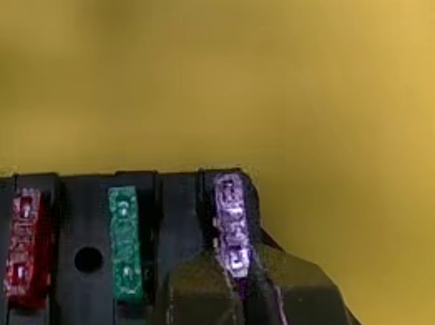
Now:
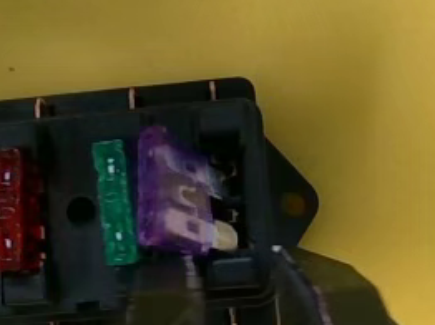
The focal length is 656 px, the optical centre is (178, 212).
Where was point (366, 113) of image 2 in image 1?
[332, 180]
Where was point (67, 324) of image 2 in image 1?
out of view
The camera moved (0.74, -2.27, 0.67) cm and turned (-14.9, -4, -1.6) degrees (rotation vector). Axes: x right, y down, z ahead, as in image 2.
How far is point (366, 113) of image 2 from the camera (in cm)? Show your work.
In image 1: (332, 180)
Lens distortion: small
With the camera's turn undone = (332, 180) rotated by (14.9, 4, 1.6) degrees = (394, 6)
Parallax in y = 6 - 113 = -107 px
Pixels from centre = 6 - 212 = -206 px
Depth = (focal length * move down - pixels from centre * move ahead) / parallax = (656 * (-2.27) - (-206) * 0.67) / (-107) = (-1489.12 - (-138.02)) / (-107) = -1351.1 / (-107) = 12.6 cm
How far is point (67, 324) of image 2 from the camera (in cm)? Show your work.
In image 1: out of view, so can't triangulate
Depth ≈ 12.3 cm
